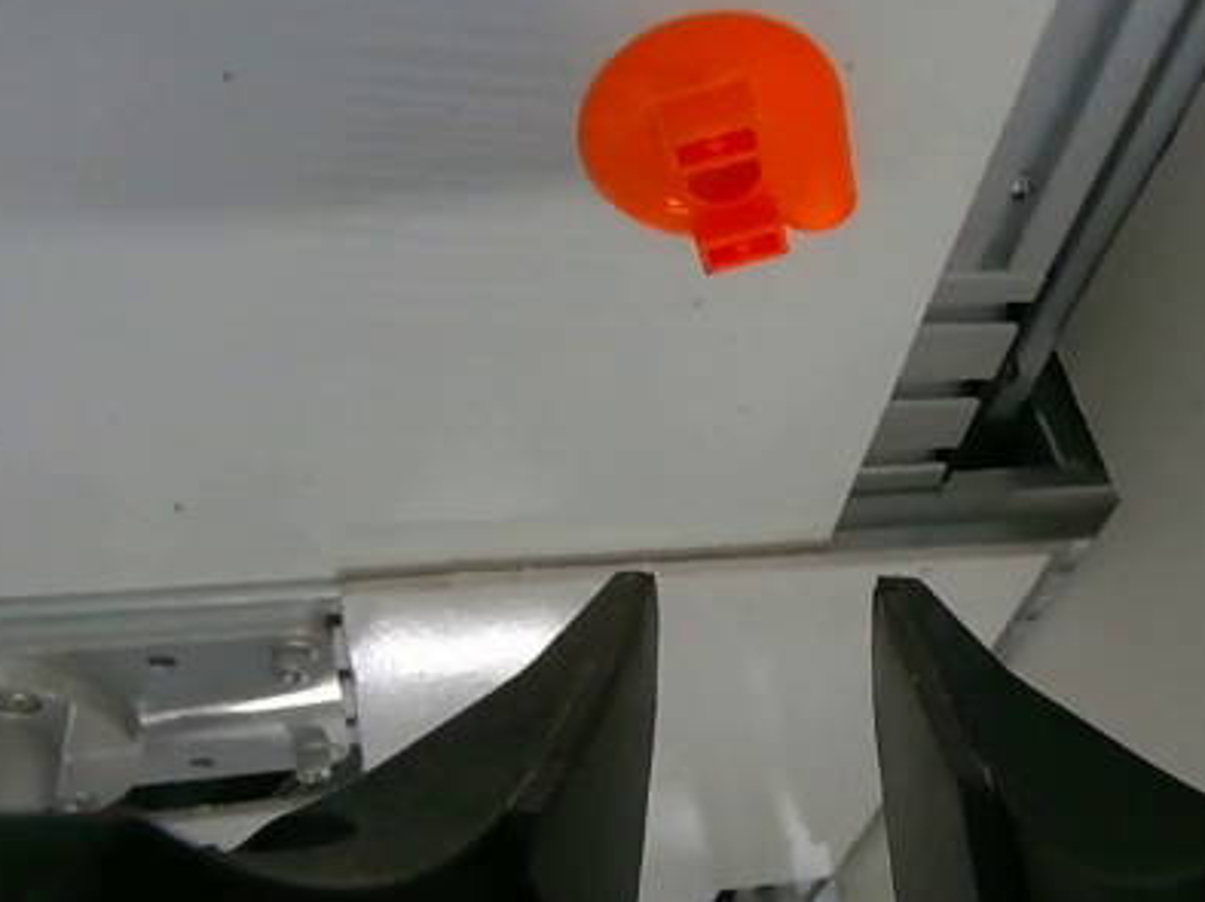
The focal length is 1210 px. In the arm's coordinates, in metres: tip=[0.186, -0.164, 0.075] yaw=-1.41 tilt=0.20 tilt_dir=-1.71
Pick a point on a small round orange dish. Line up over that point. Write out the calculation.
Small round orange dish: pixel (643, 123)
Going straight down, the gripper lands at: (670, 174)
Error right in the image ~ -0.003 m
Error up in the image ~ 0.000 m
Image right, in the arm's axes = (cos(yaw), sin(yaw)) = (cos(-1.41), sin(-1.41)) = (0.160, -0.987)
Image up, in the arm's axes = (-sin(yaw), cos(yaw)) = (0.987, 0.160)
Move = error right * image right + error up * image up = -0.003 * (0.160, -0.987) + 0.000 * (0.987, 0.160) = (0.000, 0.003) m
Goal = tip + move = (0.186, -0.164) + (0.000, 0.003) = (0.186, -0.161) m
Length of the move = sqrt(0.000**2 + 0.003**2) = 0.003 m
Lined up to begin with (within 0.02 m)? 0.003 < 0.02, so yes
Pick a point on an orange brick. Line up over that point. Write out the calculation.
Orange brick: pixel (726, 188)
Going straight down, the gripper lands at: (670, 174)
Error right in the image ~ 0.009 m
Error up in the image ~ -0.011 m
Image right, in the arm's axes = (cos(yaw), sin(yaw)) = (cos(-1.41), sin(-1.41)) = (0.160, -0.987)
Image up, in the arm's axes = (-sin(yaw), cos(yaw)) = (0.987, 0.160)
Move = error right * image right + error up * image up = 0.009 * (0.160, -0.987) + (-0.011) * (0.987, 0.160) = (-0.009, -0.011) m
Goal = tip + move = (0.186, -0.164) + (-0.009, -0.011) = (0.177, -0.175) m
Length of the move = sqrt((-0.009)**2 + (-0.011)**2) = 0.014 m
Lined up to begin with (within 0.02 m)? 0.014 < 0.02, so yes
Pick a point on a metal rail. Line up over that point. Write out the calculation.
Metal rail: pixel (1130, 68)
Going straight down, the gripper lands at: (670, 174)
Error right in the image ~ 0.096 m
Error up in the image ~ -0.018 m, ignoring height (the point only appears above the landing spot because of the viewpoint)
Image right, in the arm's axes = (cos(yaw), sin(yaw)) = (cos(-1.41), sin(-1.41)) = (0.160, -0.987)
Image up, in the arm's axes = (-sin(yaw), cos(yaw)) = (0.987, 0.160)
Move = error right * image right + error up * image up = 0.096 * (0.160, -0.987) + (-0.018) * (0.987, 0.160) = (-0.002, -0.098) m
Goal = tip + move = (0.186, -0.164) + (-0.002, -0.098) = (0.184, -0.262) m
Length of the move = sqrt((-0.002)**2 + (-0.098)**2) = 0.098 m
Lined up to begin with (within 0.02 m)? 0.098 >= 0.02, so no
